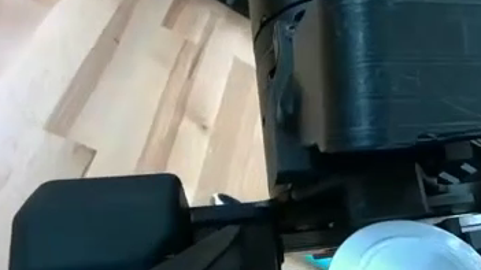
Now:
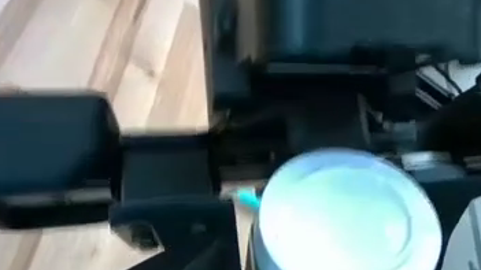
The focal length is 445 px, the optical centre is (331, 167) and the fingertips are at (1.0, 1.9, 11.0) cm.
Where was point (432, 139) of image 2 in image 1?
out of view
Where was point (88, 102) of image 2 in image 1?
[163, 182]
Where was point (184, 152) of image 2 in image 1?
[250, 226]
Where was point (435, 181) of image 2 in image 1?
out of view
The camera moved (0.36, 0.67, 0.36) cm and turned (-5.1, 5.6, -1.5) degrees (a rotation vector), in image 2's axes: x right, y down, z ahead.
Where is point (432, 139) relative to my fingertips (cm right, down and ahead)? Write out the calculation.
Match in image 1: out of view, so can't triangulate
Depth by eye ≈ 15.8 cm
Right of the camera = (x - centre x) × depth / focal length = (432 - 331) × 15.8 / 445 = 3.6 cm
Down from the camera = (y - centre y) × depth / focal length = (139 - 167) × 15.8 / 445 = -1.0 cm
From the fingertips = (right, down, depth) - fingertips = (3.6, -1.0, 15.8) - (1.0, 1.9, 11.0) = (2.6, -2.9, 4.8) cm
Between the fingers? no
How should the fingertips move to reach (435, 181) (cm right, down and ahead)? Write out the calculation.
Match in image 1: out of view, so can't triangulate
Depth by eye ≈ 12.8 cm
Right of the camera = (x - centre x) × depth / focal length = (435 - 331) × 12.8 / 445 = 3.0 cm
Down from the camera = (y - centre y) × depth / focal length = (181 - 167) × 12.8 / 445 = 0.4 cm
From the fingertips = (right, down, depth) - fingertips = (3.0, 0.4, 12.8) - (1.0, 1.9, 11.0) = (2.0, -1.5, 1.8) cm
Between the fingers? no
